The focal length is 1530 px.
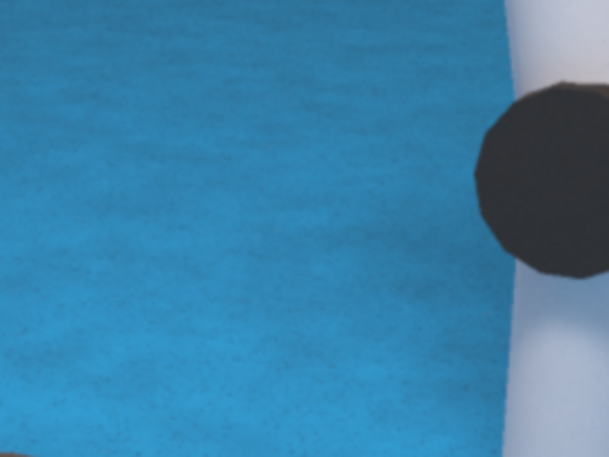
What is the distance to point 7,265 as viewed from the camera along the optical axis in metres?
1.053

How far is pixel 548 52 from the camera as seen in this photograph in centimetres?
55.3

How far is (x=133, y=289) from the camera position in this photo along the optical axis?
101.0 centimetres

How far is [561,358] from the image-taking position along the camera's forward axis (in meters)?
0.582

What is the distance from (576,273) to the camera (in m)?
0.558

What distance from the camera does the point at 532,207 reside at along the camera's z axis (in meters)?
0.558
